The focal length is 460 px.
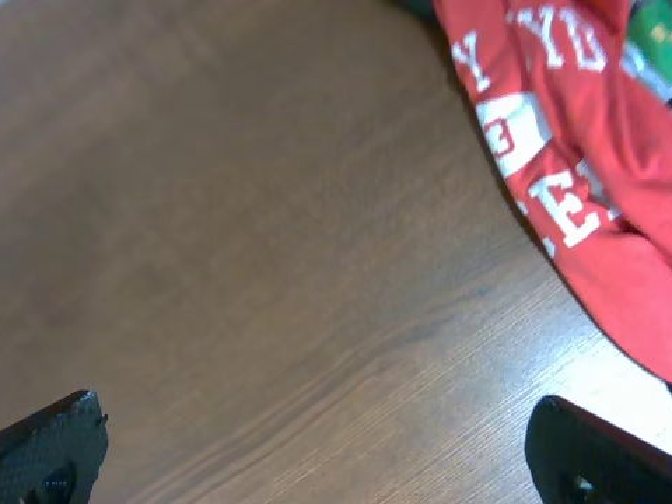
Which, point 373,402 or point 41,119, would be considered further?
point 41,119

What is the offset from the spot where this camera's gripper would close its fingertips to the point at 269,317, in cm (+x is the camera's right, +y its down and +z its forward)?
(-4.5, 1.4, 24.0)

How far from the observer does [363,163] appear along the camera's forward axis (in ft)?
1.138

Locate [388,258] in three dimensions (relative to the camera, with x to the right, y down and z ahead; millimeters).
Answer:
(38, 5, 339)

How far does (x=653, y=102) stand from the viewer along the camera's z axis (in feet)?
1.015

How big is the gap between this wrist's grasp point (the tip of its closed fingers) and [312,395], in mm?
244

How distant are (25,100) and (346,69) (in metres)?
0.259

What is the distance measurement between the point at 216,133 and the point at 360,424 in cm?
24.4

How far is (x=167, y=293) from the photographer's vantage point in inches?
13.24

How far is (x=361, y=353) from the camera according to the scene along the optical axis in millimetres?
332

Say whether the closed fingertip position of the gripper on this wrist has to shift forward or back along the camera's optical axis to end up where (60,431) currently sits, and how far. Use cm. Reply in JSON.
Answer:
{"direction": "back", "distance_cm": 1.8}

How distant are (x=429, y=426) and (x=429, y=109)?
235mm

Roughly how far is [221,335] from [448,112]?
24.0 cm

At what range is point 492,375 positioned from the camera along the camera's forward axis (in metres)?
0.331

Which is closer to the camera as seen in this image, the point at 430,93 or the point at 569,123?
the point at 569,123

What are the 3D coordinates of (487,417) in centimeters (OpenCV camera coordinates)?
(10.8, 11.8, 32.8)

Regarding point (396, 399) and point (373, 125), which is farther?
point (373, 125)

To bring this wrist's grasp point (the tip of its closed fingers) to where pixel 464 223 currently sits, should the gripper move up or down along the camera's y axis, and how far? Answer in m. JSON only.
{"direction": "up", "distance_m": 0.056}

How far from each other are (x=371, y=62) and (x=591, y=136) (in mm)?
166

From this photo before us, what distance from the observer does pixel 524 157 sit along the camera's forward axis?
33.4cm

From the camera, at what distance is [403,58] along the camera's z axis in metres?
0.356

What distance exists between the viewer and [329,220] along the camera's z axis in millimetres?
342

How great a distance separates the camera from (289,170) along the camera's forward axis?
34.6 cm

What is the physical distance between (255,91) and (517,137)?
0.656ft

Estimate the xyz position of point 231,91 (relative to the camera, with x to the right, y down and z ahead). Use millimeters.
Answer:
(-82, -126, 353)
